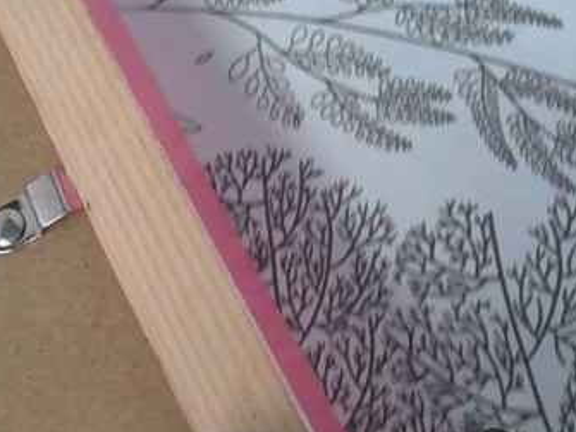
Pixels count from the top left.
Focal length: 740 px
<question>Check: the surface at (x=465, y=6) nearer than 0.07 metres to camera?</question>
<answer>No.</answer>
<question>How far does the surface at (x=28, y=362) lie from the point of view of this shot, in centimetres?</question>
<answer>11.7 centimetres.</answer>
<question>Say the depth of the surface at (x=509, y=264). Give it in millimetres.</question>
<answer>107 millimetres.</answer>
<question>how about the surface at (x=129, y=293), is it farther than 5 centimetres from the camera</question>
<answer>Yes.</answer>
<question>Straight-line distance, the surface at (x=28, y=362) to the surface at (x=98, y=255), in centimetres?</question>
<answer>2.0 centimetres.</answer>
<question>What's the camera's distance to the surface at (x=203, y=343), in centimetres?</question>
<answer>10.1 centimetres.</answer>
